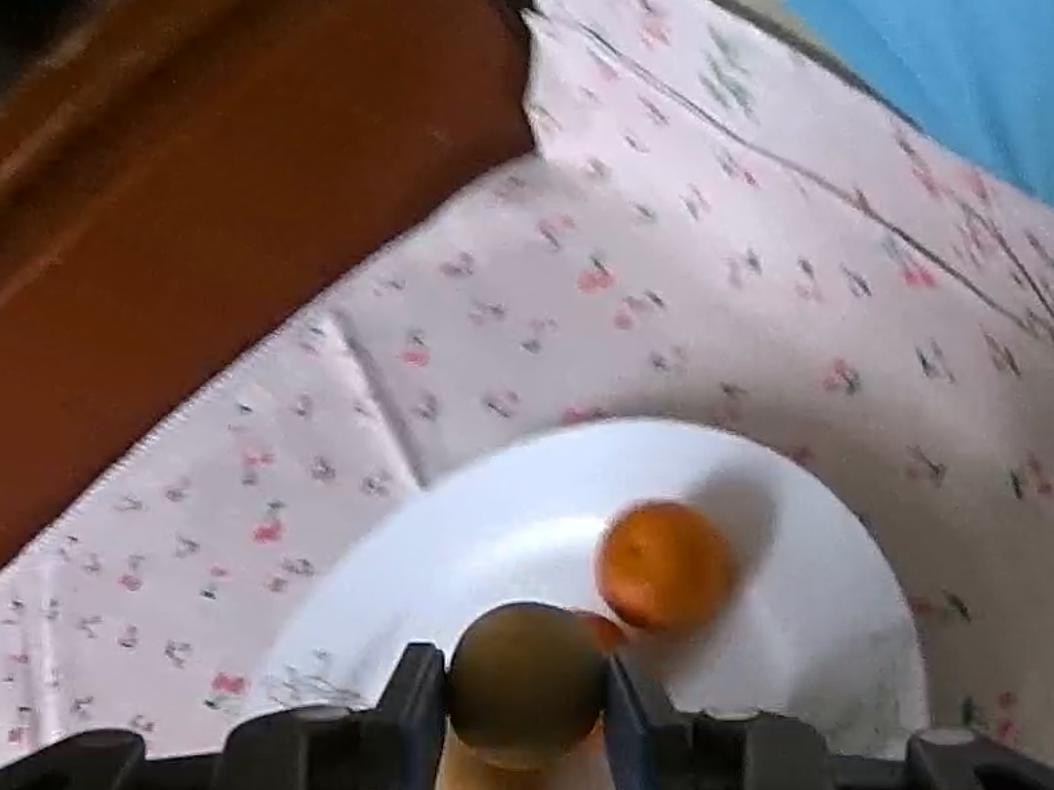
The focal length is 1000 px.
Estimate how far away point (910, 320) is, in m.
0.248
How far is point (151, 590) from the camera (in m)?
0.388
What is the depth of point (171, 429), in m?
0.442
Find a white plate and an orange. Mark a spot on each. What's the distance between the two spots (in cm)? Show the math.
White plate: at (815, 637), depth ≈ 22.3 cm
Orange: at (667, 571), depth ≈ 23.8 cm
Difference across the image ≈ 3.7 cm
Depth difference = 23.8 - 22.3 = 1.5 cm
Distance = √(difference across the image² + depth difference²) = √(3.7² + 1.5²) = 4.0 cm
